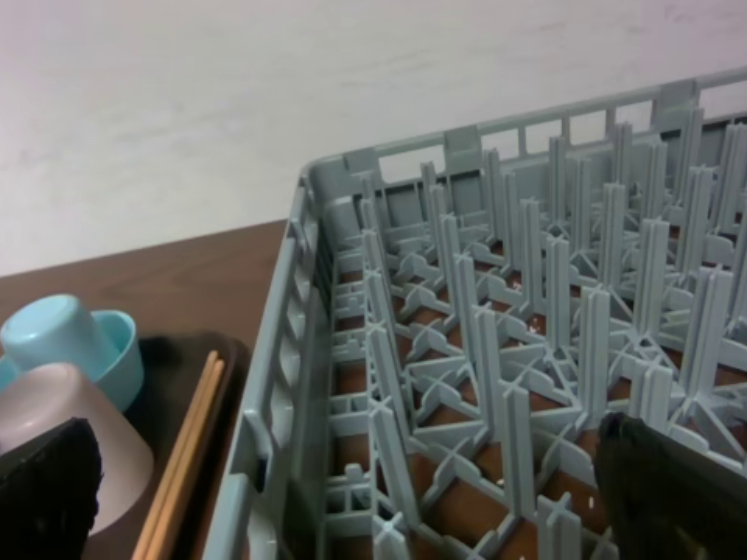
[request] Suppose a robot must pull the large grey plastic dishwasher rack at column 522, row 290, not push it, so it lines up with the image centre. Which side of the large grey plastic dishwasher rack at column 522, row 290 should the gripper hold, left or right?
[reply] left
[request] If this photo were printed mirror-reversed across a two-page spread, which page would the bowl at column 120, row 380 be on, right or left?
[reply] right
